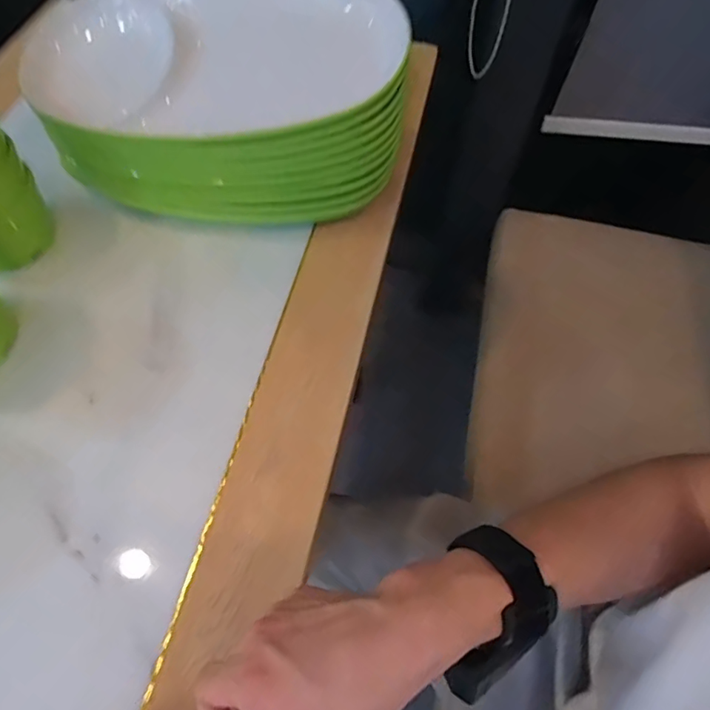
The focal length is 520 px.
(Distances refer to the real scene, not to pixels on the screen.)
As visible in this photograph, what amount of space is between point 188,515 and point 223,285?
22.3 centimetres

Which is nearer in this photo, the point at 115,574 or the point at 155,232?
the point at 115,574

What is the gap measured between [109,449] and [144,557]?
0.09m

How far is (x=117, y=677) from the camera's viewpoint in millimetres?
342

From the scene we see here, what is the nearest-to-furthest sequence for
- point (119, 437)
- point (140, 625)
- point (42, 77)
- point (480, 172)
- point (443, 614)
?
point (443, 614) → point (140, 625) → point (119, 437) → point (42, 77) → point (480, 172)

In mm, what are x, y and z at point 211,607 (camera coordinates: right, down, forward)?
(-103, 179, 366)

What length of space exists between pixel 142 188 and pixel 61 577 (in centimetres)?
35.2

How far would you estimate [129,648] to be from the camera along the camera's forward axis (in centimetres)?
35.3

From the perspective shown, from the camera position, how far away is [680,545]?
0.32m

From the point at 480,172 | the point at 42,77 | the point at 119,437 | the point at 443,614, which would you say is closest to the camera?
the point at 443,614

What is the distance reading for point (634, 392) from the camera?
70.0cm

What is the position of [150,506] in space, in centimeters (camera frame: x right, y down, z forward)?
(-16.0, 11.8, 39.8)

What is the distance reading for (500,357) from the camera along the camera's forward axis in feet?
2.38

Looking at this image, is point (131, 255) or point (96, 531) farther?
point (131, 255)

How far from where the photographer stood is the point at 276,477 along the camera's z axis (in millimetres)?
411

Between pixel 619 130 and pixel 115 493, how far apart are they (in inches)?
35.77

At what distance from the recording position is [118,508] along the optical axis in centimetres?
39.2

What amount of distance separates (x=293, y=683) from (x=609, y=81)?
943mm

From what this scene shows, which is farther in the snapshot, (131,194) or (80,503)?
(131,194)

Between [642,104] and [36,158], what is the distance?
902 mm

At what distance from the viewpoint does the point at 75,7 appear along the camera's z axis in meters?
0.46

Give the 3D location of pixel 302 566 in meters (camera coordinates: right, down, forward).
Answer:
(-0.040, 0.156, 0.385)

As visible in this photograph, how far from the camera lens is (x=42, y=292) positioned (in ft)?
1.60
